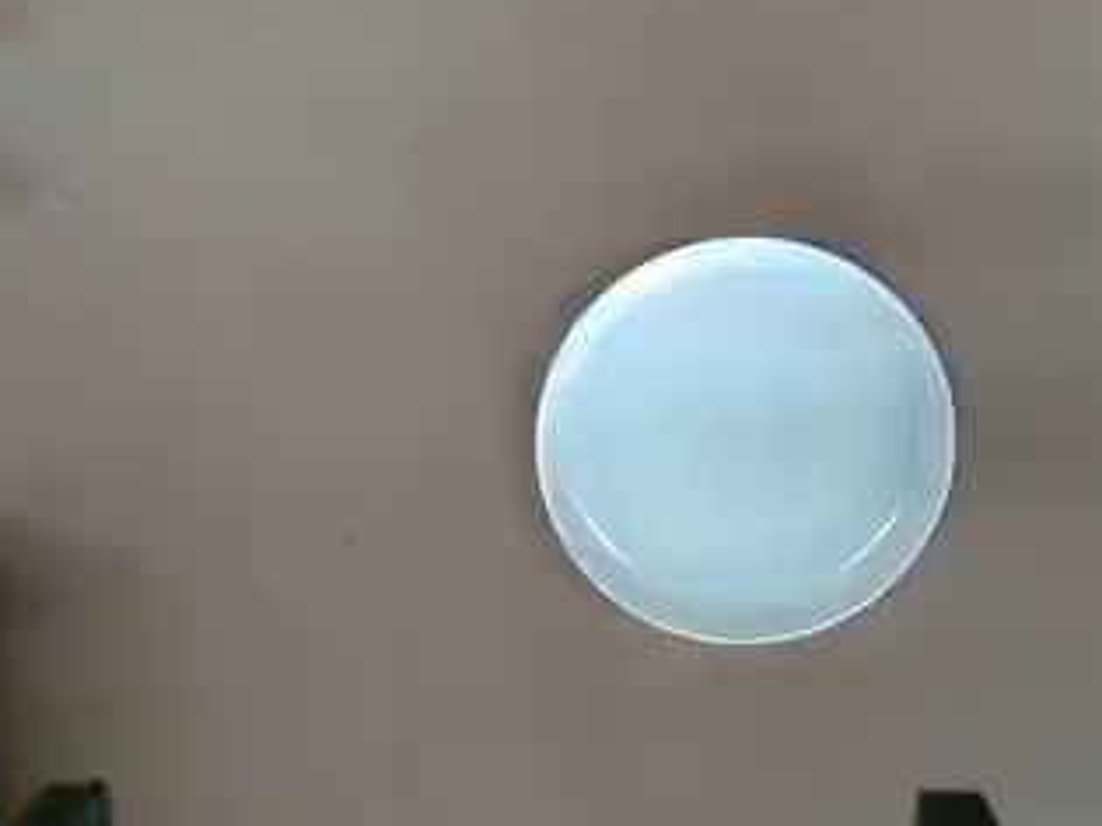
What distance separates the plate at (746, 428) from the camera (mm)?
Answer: approximately 614 millimetres
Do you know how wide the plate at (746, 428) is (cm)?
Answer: approximately 18.6 centimetres
